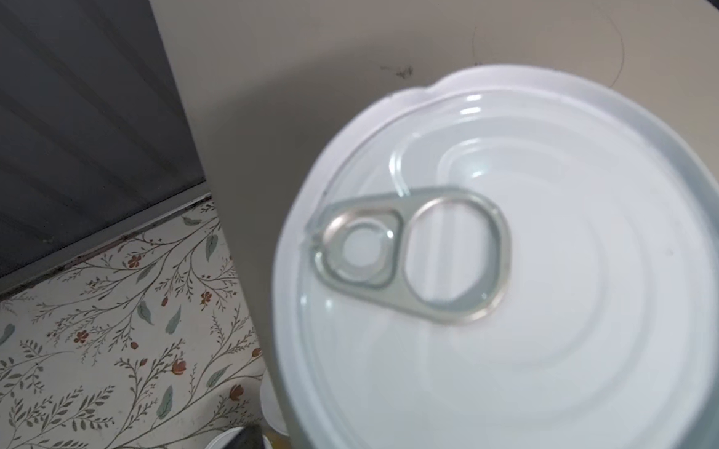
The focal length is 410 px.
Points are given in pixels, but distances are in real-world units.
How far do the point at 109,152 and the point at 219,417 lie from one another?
31.1 centimetres

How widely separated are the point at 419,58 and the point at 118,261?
534mm

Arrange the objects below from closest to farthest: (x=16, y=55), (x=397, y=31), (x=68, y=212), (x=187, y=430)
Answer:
1. (x=397, y=31)
2. (x=16, y=55)
3. (x=187, y=430)
4. (x=68, y=212)

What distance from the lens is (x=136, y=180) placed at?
0.591 m

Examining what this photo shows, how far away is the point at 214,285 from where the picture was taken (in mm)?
542

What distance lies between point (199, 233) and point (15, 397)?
0.242 metres

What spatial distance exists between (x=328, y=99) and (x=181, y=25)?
80 millimetres

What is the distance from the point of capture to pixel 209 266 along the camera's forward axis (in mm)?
555

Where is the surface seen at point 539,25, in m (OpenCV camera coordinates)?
(0.075, -0.078, 0.160)

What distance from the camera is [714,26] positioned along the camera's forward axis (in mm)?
143

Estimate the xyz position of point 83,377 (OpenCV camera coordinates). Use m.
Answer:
(-0.298, 0.158, 0.530)

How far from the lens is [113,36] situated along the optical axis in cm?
43.6

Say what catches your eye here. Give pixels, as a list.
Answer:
- orange-labelled can [520, 312]

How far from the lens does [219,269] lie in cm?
55.0

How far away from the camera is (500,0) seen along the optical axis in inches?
6.65

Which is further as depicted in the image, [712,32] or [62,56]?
[62,56]

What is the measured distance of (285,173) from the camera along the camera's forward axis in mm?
154

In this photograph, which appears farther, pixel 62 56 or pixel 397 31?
pixel 62 56
